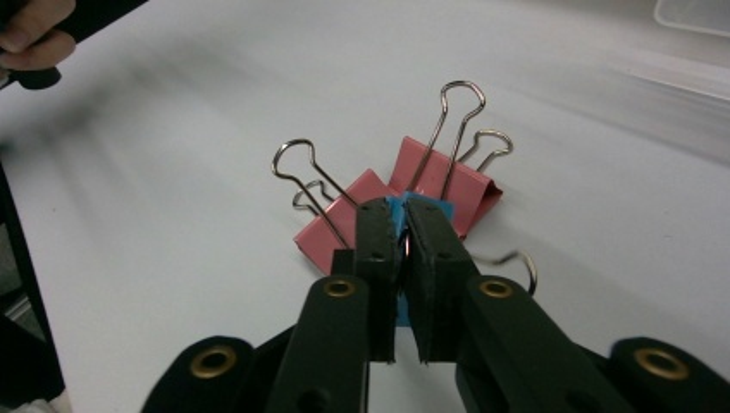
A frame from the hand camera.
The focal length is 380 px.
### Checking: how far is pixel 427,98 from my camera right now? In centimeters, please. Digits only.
19.3

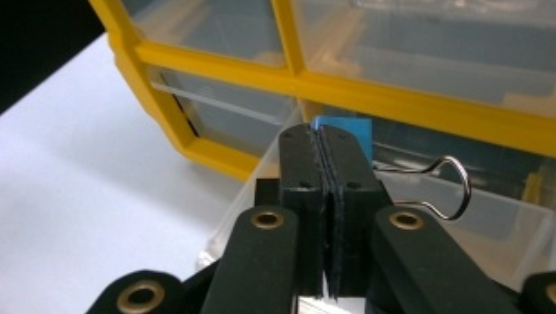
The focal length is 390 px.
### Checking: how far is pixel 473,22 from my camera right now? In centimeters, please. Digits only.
12.9

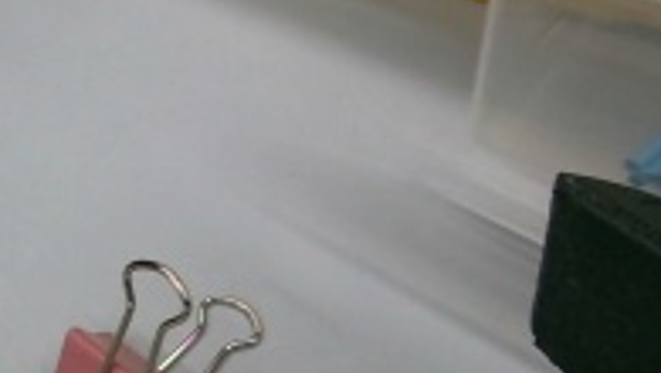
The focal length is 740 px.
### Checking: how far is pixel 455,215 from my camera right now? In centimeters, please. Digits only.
20.8

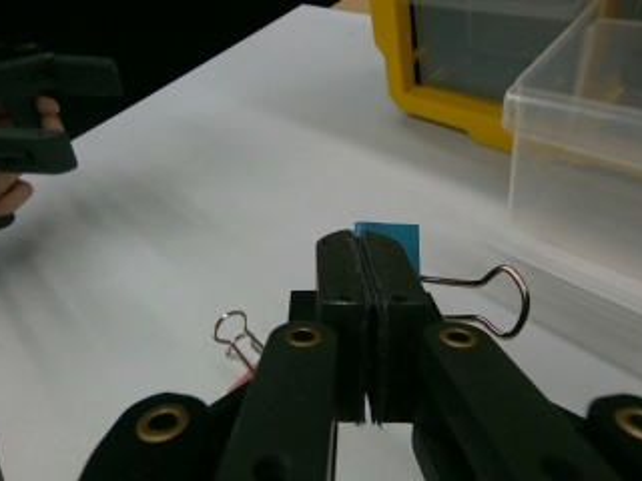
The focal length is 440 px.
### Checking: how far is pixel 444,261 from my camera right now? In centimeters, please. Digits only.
24.9

